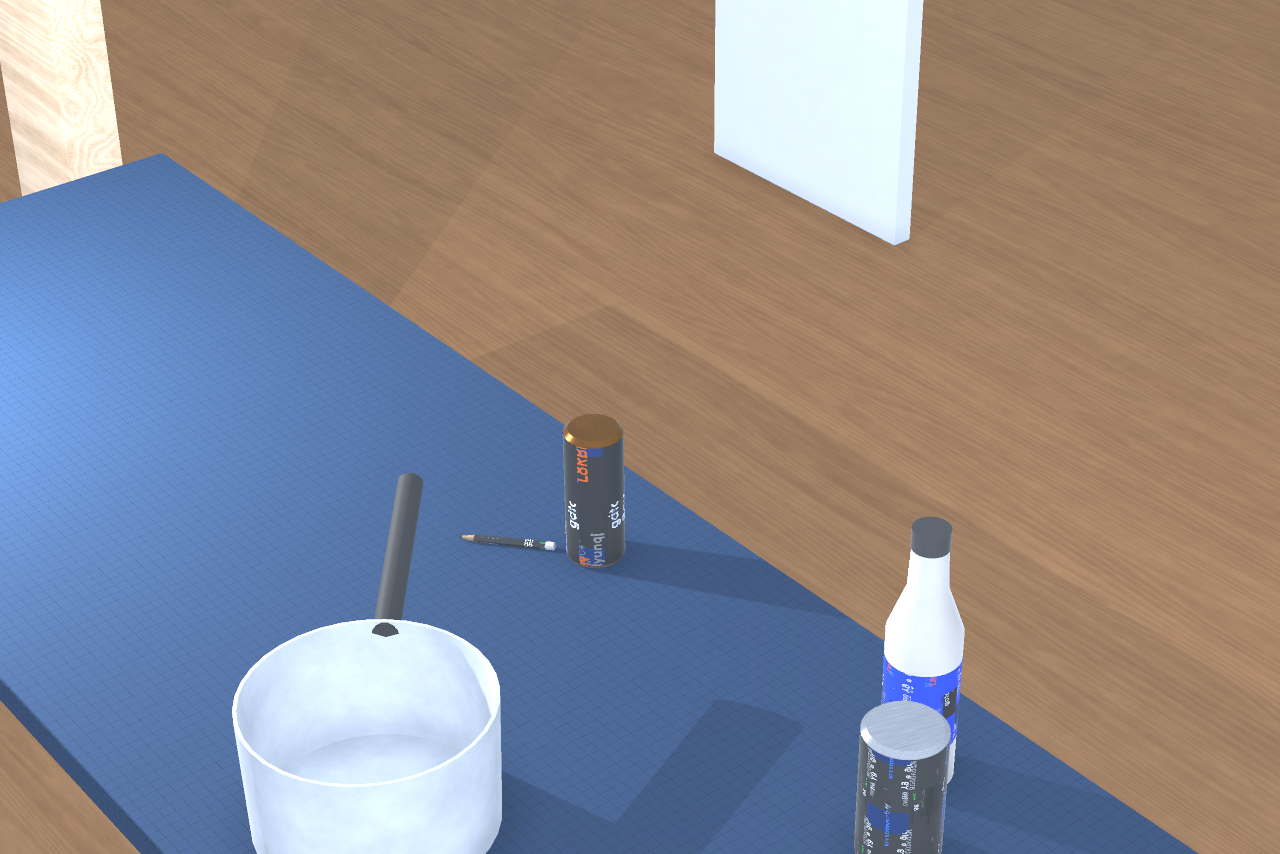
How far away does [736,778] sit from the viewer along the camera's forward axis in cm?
186.2

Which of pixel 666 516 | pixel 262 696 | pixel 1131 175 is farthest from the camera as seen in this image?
pixel 1131 175

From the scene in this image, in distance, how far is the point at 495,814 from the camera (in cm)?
179.4

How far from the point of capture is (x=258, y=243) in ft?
8.670

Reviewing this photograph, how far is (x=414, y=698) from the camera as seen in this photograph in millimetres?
1884

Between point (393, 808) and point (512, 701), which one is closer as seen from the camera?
point (393, 808)

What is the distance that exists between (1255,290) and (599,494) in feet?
8.017

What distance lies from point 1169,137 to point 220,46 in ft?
6.724

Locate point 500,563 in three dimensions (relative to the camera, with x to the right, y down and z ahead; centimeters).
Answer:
(-12.5, 12.2, 211.4)

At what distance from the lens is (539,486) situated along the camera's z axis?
2.219m

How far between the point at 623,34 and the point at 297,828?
369.6 cm

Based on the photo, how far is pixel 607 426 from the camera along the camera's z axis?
2.055 metres

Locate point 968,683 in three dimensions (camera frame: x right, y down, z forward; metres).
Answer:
(0.454, 0.354, 3.260)

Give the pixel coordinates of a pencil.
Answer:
[510,541]

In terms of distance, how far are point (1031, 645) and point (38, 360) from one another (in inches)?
60.12

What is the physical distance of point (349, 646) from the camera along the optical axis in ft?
6.096

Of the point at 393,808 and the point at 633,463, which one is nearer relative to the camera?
the point at 393,808

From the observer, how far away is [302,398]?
235.8cm
